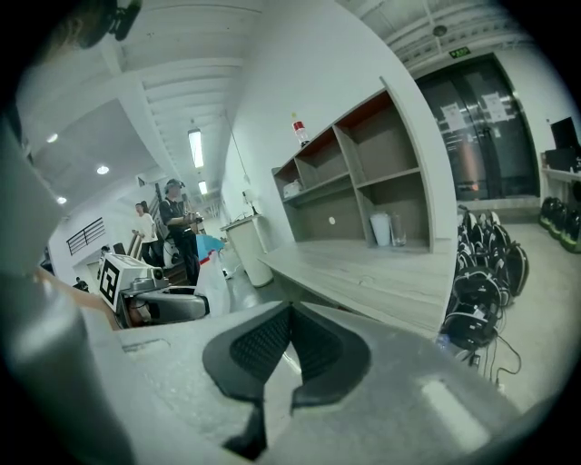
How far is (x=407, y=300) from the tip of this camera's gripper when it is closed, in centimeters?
31.9

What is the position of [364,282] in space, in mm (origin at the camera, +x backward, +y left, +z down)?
(-364, -214, 150)

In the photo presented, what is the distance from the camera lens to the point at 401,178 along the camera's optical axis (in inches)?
17.49

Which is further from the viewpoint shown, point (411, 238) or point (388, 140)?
point (411, 238)

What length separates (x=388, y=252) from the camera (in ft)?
1.510

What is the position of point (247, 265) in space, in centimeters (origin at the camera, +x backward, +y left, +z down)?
(-142.8, 48.4, 36.3)

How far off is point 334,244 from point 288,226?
0.692 metres

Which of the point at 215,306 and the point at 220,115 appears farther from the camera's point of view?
the point at 220,115

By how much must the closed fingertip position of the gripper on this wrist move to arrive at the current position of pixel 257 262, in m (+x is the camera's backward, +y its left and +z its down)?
(-1.323, 0.364, 0.277)

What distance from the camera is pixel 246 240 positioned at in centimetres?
137.6

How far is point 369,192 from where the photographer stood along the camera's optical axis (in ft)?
1.856

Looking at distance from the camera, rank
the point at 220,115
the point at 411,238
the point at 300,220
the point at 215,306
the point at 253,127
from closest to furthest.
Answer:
the point at 215,306, the point at 411,238, the point at 300,220, the point at 253,127, the point at 220,115

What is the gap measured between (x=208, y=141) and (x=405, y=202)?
10.676ft

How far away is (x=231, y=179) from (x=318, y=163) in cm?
235.1

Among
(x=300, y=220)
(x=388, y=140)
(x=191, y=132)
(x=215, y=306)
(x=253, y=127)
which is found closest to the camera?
(x=215, y=306)

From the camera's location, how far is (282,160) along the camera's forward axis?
1.052m

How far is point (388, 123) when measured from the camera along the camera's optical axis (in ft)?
1.267

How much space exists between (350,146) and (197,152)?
8.651 ft

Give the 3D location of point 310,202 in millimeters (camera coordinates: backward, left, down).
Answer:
(-954, -135, -215)

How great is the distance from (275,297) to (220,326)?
1323 millimetres

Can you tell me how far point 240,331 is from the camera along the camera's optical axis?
0.057 meters

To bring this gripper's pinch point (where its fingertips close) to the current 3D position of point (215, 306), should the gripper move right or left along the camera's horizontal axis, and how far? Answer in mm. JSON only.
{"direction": "left", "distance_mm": 88}

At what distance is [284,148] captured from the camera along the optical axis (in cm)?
97.4

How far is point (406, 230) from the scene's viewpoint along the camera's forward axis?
1.613ft

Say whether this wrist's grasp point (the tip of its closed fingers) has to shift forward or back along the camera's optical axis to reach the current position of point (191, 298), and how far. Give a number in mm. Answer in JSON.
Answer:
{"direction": "forward", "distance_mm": 26}

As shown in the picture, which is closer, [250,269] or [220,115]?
[250,269]

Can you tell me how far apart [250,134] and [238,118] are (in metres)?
0.464
